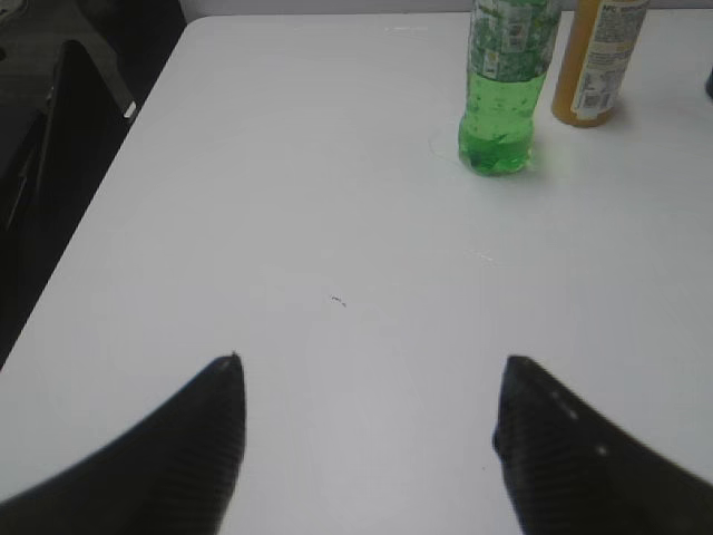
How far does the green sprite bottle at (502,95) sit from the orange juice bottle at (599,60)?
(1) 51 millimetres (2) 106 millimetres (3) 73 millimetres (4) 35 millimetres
2
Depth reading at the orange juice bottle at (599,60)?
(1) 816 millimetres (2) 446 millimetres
2
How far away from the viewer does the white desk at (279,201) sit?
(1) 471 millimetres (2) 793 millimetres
1
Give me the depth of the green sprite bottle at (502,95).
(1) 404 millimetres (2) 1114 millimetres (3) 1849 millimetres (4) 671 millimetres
1
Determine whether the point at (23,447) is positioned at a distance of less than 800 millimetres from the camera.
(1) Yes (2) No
1
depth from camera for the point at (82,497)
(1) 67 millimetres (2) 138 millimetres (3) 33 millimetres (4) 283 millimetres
1
